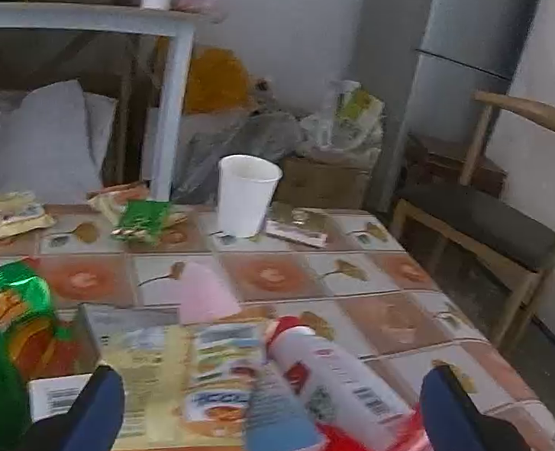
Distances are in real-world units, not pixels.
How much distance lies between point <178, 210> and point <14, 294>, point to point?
32.8 centimeters
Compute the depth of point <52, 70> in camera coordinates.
166.8 centimeters
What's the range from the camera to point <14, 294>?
29.7 centimeters
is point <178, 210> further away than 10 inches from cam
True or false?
True
